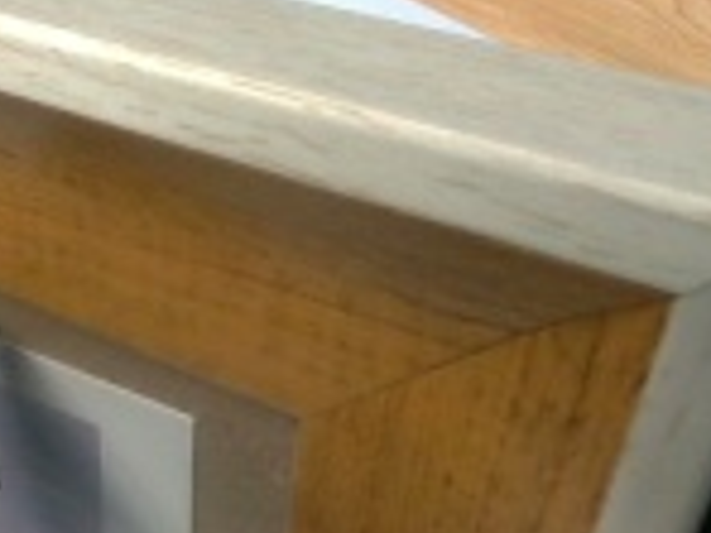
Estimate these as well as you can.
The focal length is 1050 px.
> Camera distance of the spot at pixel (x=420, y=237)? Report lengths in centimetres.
6.5 cm
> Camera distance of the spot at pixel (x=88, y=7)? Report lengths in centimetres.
7.6 cm
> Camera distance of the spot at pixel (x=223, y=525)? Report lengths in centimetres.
8.7 cm
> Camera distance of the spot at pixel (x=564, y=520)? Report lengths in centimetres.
7.0 cm
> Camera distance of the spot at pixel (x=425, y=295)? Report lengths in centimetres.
6.7 cm
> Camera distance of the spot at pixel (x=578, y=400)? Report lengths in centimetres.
6.5 cm
